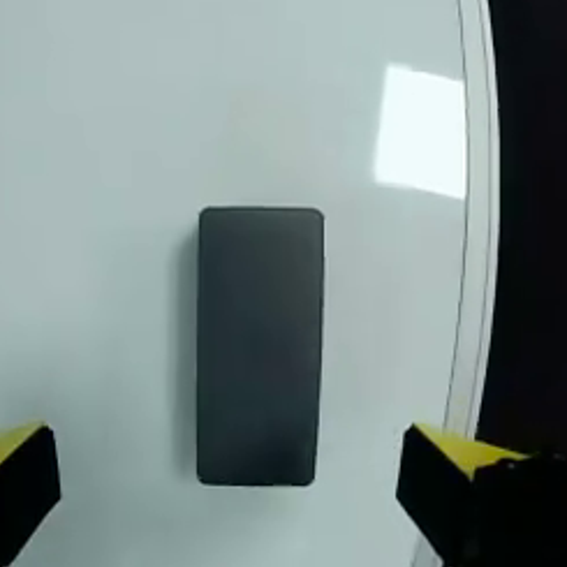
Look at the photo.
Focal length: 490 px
| the eraser length estimate (inches) | 4 |
| the eraser_width (inches) | 2 |
